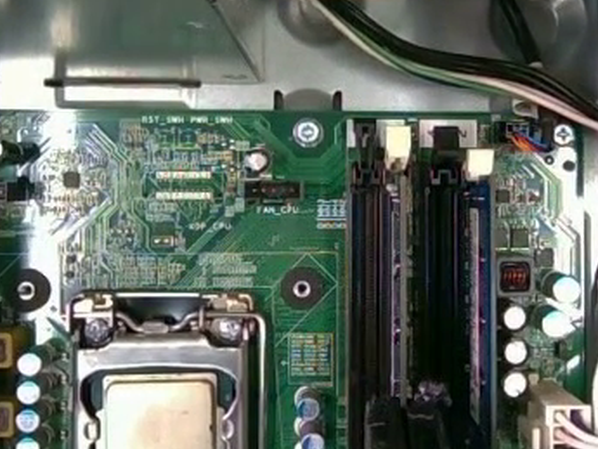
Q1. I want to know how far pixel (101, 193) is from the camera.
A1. About 19.5 centimetres from the camera.

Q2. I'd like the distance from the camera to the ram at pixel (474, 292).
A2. Somewhere near 17.8 centimetres.

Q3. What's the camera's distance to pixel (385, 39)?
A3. Pixel (385, 39) sits about 18.1 centimetres away.

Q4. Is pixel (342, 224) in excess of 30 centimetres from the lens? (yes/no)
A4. no

